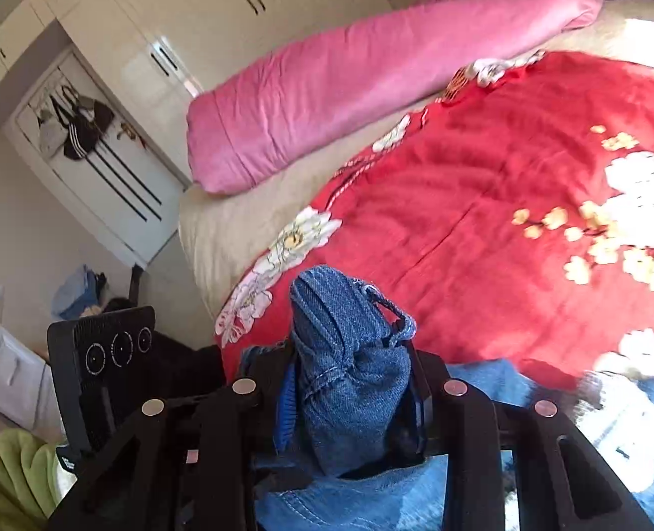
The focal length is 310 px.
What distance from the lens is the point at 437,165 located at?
33.5cm

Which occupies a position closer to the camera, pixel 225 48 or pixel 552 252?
pixel 552 252

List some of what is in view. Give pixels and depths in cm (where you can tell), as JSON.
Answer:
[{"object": "elastic waistband", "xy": [347, 339], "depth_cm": 9.3}, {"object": "door", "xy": [102, 163], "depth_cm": 203.8}, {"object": "light lace-trimmed garment", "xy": [628, 424]}, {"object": "rolled pink quilt", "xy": [382, 68], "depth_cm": 48.6}]

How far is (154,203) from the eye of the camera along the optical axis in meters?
2.435

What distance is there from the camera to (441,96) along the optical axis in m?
0.471

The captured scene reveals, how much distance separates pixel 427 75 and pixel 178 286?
2.023m

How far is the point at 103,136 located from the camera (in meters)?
1.945

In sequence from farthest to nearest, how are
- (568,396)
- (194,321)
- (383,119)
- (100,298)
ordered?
1. (194,321)
2. (100,298)
3. (383,119)
4. (568,396)

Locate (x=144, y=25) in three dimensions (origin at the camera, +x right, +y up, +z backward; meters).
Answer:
(-1.282, 1.583, -1.318)

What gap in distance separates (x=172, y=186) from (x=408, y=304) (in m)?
2.748

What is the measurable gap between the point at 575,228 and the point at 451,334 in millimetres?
140

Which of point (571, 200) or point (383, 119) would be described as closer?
point (571, 200)

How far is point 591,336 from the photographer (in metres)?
0.145

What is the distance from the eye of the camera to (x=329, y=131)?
1.859ft

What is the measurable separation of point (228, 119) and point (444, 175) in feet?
1.494

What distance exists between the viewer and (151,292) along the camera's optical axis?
7.283ft

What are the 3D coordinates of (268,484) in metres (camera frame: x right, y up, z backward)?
(-0.028, -0.099, -0.112)

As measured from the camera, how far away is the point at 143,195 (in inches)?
92.79
